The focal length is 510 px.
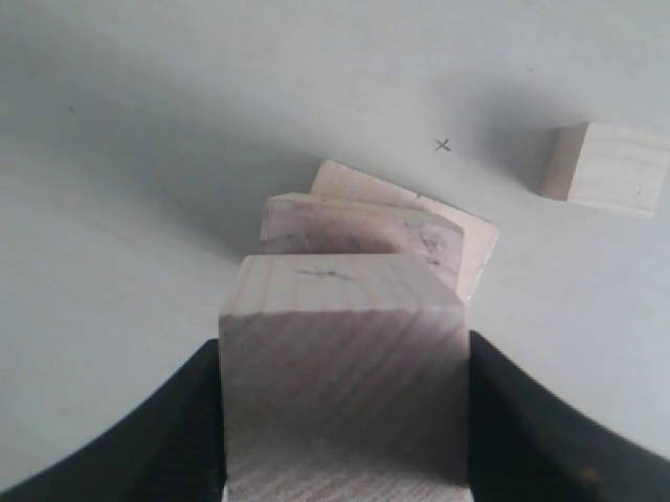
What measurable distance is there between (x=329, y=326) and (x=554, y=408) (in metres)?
0.042

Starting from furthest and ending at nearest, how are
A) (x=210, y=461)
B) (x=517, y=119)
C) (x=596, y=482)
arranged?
(x=517, y=119) → (x=210, y=461) → (x=596, y=482)

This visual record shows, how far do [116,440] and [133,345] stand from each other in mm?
254

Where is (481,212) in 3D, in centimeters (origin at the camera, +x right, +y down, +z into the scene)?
(8.3, -1.0, 29.0)

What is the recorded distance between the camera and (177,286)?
1.007ft

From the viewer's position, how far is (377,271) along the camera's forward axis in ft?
0.426

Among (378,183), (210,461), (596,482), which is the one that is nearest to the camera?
(596,482)

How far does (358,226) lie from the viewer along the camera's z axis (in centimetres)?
15.3

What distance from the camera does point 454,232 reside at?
15.3cm

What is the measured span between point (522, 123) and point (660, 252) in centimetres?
10.3

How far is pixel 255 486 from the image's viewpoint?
64 mm

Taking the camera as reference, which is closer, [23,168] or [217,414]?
[217,414]

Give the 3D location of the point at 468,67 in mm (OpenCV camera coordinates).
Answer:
(73, -89, 282)

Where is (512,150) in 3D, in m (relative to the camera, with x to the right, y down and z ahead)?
(0.098, -0.044, 0.285)

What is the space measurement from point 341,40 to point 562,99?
4.87 inches

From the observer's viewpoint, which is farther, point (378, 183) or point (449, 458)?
point (378, 183)

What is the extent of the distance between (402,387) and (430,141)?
0.672 feet

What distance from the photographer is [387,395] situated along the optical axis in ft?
0.291

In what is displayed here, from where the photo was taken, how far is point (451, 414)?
10.5 centimetres

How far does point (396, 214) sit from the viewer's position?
0.526 ft

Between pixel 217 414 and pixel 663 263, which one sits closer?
pixel 217 414

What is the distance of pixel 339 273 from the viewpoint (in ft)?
0.418

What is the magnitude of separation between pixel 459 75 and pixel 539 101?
1.79 inches
